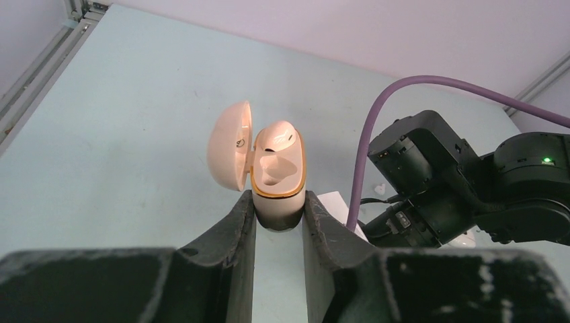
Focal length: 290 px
As far as I can tell, the point at column 542, row 48 is 754 millimetres from the camera.
As far as I can tell, the point at column 27, row 29 is 490 millimetres from the camera.
As far as I can tell, the point at column 476, row 243 is 508 millimetres from the camera.
As far as I can tell, the point at column 497, row 171 is 237 millimetres from the camera.
As far as I can tell, the point at column 214, row 303 is 56 millimetres from the camera.
As far as I can tell, the point at column 385, row 55 is 750 millimetres from the camera.
The camera sees the point at column 198, row 196 at a depth of 402 millimetres.
